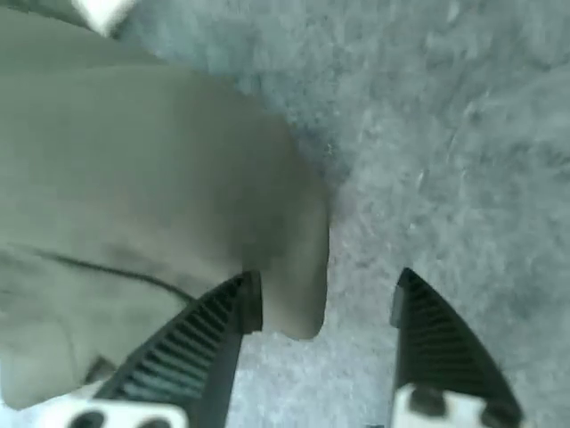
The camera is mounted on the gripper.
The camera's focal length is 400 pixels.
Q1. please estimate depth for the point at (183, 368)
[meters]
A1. approx. 0.089 m

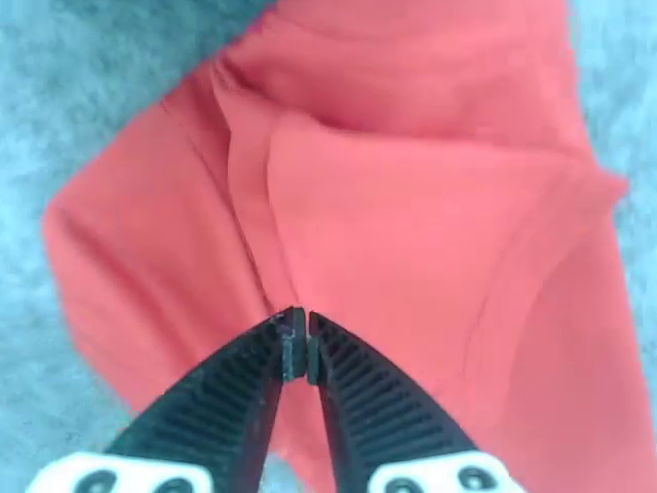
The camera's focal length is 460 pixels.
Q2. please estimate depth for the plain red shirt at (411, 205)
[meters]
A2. approx. 0.166 m

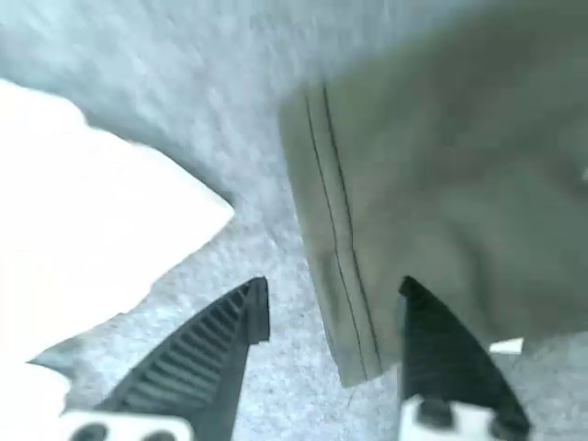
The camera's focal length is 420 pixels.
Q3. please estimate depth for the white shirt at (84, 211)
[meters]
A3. approx. 0.139 m

